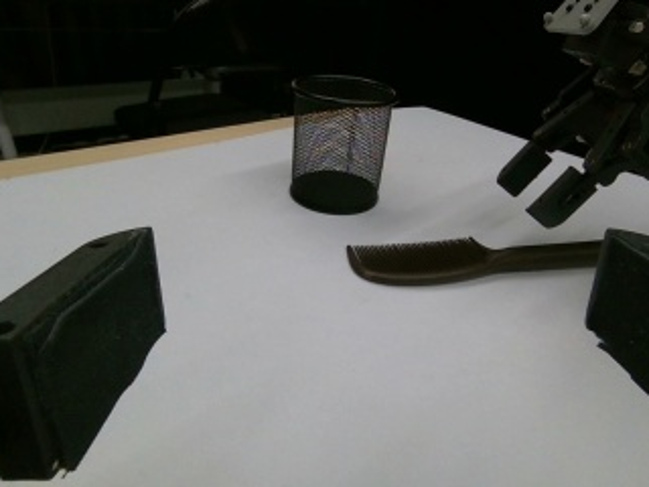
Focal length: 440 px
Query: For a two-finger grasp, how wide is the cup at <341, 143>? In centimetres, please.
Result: Just about 7.8 cm.
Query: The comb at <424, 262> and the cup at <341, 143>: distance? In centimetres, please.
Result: Best guess: 11.5 cm.
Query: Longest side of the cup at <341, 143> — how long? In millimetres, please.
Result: Roughly 128 mm.
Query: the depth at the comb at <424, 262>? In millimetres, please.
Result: Maybe 323 mm.
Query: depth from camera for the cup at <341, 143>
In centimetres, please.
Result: It's about 35.0 cm away.
